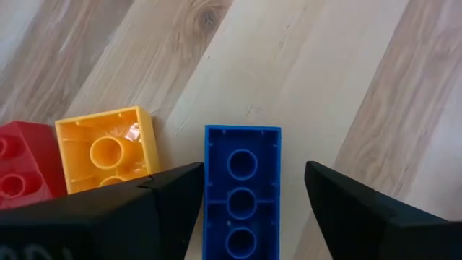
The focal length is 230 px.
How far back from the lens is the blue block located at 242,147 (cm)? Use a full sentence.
From the look of it, the blue block located at 242,147 is 10.4 centimetres from the camera.
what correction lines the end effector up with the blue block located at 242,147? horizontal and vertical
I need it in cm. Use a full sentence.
Getting the TCP in line with the blue block located at 242,147 takes 0.6 centimetres to the left and 1.3 centimetres up.
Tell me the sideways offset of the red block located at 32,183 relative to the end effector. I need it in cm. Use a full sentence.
The off-center distance of the red block located at 32,183 from the gripper centerline is 9.5 centimetres to the left.
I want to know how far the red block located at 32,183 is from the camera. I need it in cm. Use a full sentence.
Seen from the camera, the red block located at 32,183 lies at a depth of 9.8 centimetres.
